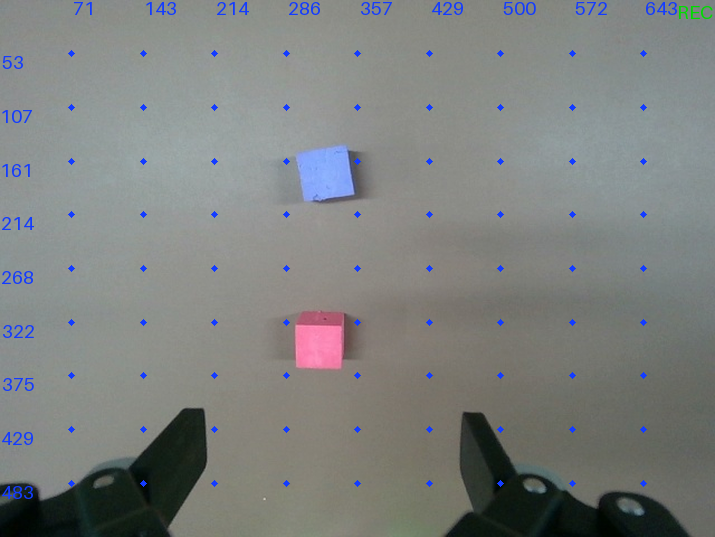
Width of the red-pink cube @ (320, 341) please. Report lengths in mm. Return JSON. {"estimate_mm": 65}
